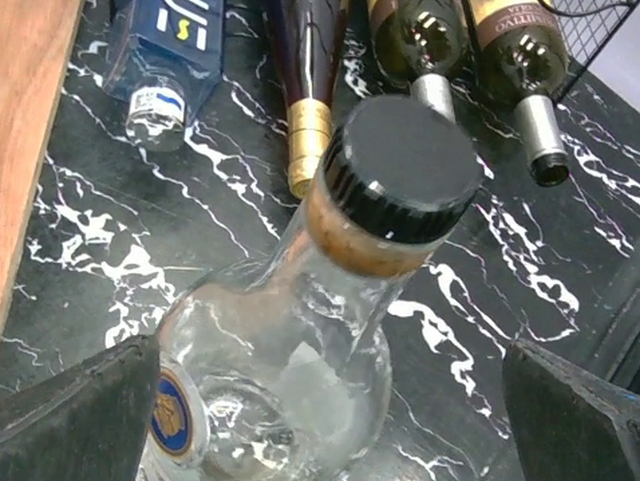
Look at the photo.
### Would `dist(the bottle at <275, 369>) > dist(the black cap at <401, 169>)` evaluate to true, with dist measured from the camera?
yes

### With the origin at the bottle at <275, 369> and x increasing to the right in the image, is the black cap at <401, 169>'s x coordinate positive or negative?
positive

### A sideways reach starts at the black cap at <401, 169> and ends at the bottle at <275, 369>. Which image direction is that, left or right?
left

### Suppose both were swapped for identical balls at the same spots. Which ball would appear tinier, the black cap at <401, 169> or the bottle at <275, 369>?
the bottle

